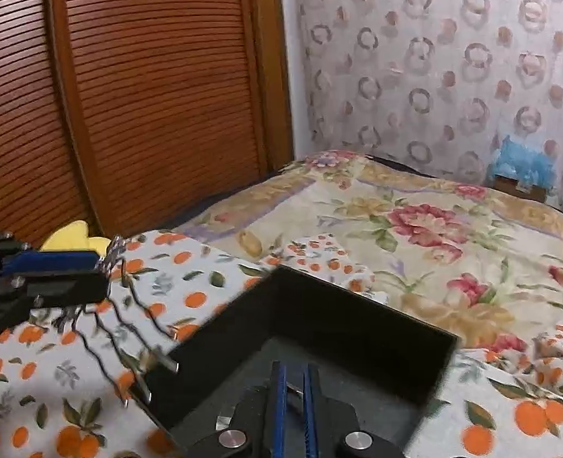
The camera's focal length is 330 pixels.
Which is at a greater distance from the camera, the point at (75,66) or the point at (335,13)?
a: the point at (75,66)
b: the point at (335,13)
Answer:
b
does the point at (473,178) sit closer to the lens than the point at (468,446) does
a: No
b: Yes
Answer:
a
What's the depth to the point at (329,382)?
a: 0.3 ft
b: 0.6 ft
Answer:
b
